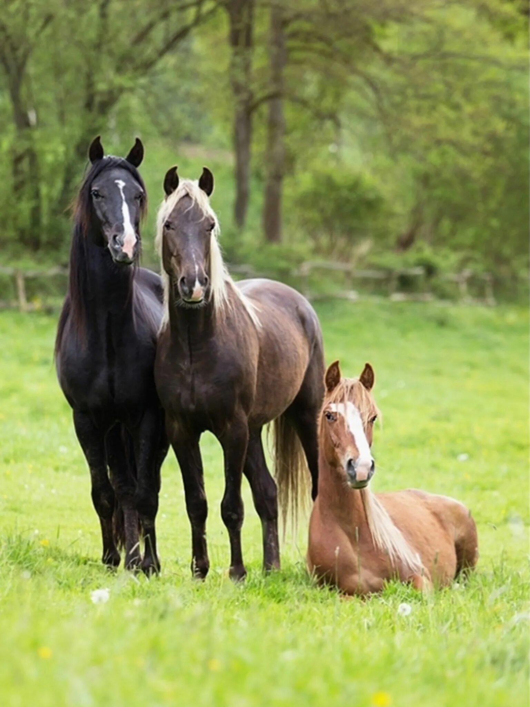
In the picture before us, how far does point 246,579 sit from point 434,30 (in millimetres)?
46326

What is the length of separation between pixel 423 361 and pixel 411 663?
1433 inches

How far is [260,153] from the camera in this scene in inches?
2559

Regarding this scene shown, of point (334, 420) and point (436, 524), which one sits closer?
point (334, 420)

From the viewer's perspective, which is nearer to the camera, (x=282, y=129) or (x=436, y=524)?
(x=436, y=524)

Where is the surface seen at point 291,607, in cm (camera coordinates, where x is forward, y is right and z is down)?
(974, 13, 124)

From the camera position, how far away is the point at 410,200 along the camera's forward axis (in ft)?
251

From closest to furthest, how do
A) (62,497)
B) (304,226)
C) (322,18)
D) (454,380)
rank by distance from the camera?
(62,497) → (454,380) → (322,18) → (304,226)

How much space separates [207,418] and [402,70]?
138 ft

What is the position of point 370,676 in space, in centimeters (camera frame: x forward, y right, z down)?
(589, 31, 95)

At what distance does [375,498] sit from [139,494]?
4.89 ft

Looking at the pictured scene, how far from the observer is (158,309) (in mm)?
13539

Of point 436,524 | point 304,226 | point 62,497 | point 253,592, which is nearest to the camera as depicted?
point 253,592

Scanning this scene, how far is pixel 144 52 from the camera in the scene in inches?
1868

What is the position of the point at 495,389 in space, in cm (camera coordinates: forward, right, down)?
(3778, 435, 69)

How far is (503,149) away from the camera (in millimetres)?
60937

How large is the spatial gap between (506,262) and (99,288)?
6425 cm

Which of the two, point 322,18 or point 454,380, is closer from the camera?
point 454,380

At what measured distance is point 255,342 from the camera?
1256 cm

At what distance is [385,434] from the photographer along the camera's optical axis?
2709cm

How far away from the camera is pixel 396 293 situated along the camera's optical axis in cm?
5894

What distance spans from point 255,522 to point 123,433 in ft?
19.9

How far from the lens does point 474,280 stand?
66.0 metres
